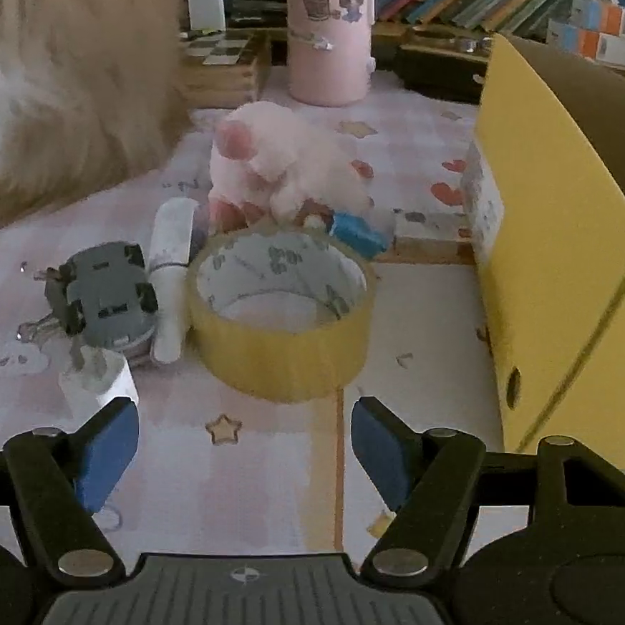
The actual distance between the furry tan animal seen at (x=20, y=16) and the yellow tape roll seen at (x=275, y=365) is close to 29.0 centimetres.
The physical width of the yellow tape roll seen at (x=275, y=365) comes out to 8.4 centimetres.
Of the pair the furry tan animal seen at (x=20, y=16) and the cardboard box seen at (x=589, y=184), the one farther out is the furry tan animal.
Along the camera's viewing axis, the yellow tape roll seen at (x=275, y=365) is 23.5 centimetres out.
